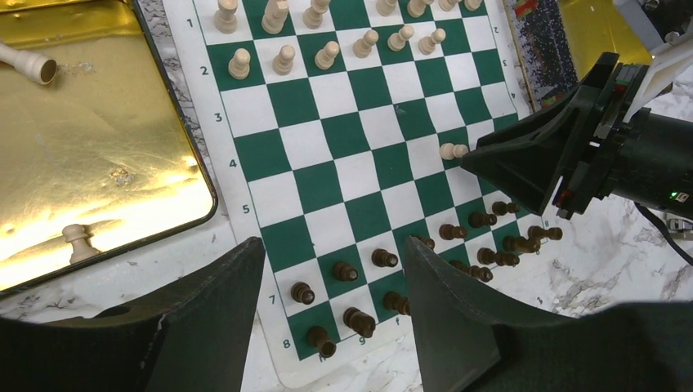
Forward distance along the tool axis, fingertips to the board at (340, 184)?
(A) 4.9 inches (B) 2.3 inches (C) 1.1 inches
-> A
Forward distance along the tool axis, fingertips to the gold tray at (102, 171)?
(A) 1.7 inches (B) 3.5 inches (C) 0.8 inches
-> B
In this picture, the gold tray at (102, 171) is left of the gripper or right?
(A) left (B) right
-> A
